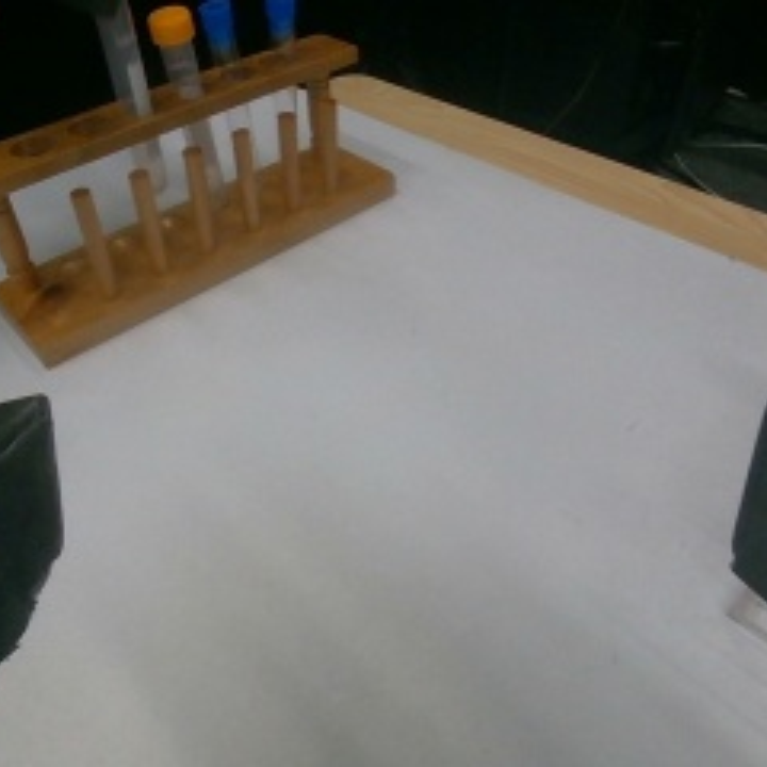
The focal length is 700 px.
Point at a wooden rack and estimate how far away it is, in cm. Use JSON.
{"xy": [75, 298], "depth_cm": 35.9}
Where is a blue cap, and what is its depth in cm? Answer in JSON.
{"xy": [225, 43], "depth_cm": 36.8}
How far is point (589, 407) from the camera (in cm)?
30.7
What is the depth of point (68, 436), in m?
0.310
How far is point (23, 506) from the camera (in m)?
0.078
